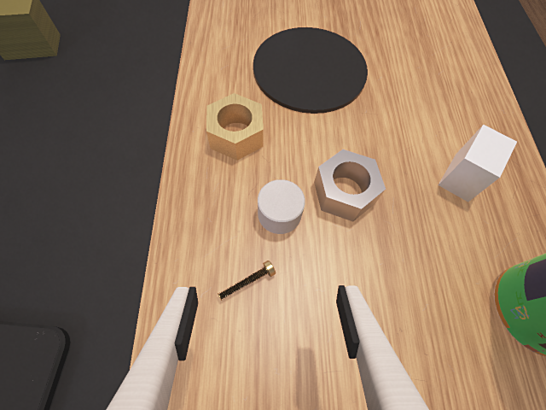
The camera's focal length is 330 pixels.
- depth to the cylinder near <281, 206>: 19.8 cm
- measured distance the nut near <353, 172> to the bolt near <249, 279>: 10.0 cm
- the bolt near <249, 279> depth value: 19.3 cm
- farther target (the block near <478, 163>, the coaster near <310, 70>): The coaster
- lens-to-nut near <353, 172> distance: 22.5 cm
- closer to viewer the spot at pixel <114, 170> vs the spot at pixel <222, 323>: The spot at pixel <222, 323>
